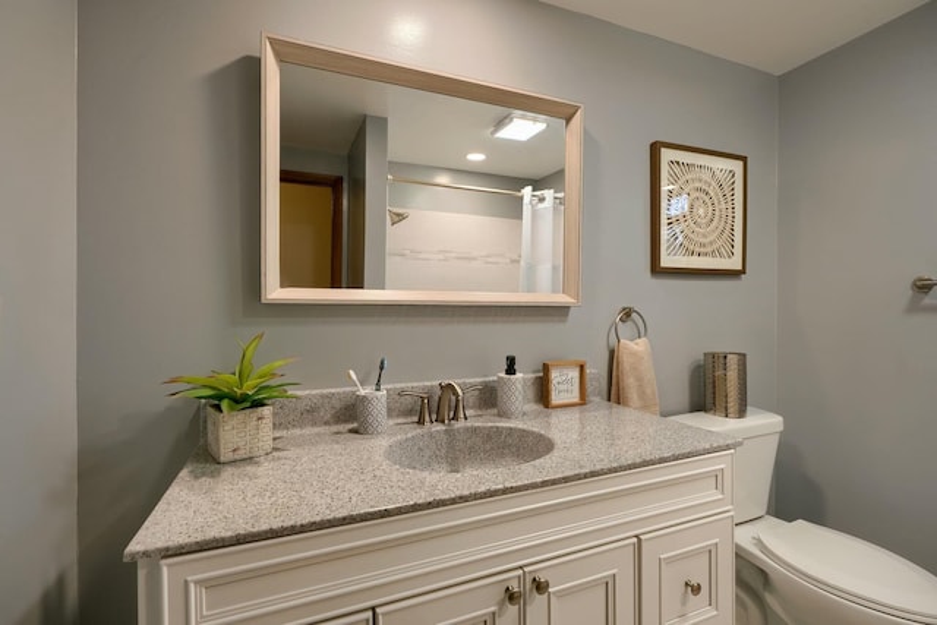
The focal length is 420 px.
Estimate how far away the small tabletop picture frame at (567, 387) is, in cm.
137.7
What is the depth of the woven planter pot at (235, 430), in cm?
89.4
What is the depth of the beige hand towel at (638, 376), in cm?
147.4
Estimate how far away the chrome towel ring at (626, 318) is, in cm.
155.8
